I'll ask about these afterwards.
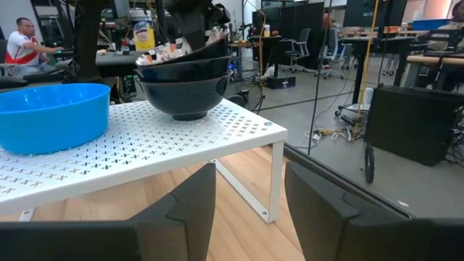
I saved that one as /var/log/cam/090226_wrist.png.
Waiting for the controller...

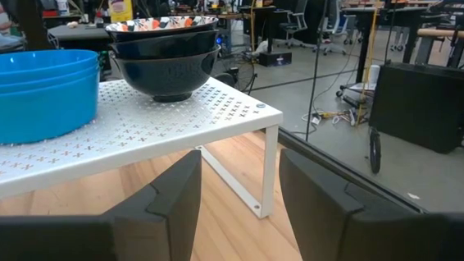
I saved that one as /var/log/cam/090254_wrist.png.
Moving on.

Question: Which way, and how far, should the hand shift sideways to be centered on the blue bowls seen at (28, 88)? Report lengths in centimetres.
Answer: left: 15.8

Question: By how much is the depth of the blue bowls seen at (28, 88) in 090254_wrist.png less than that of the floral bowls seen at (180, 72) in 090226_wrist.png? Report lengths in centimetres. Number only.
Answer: 4.0

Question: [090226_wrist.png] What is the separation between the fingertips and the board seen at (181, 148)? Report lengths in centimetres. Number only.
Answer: 13.4

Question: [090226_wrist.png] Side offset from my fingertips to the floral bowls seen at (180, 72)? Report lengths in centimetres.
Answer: left: 6.3

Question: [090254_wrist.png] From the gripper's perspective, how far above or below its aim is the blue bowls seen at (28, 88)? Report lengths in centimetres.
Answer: up: 0.2

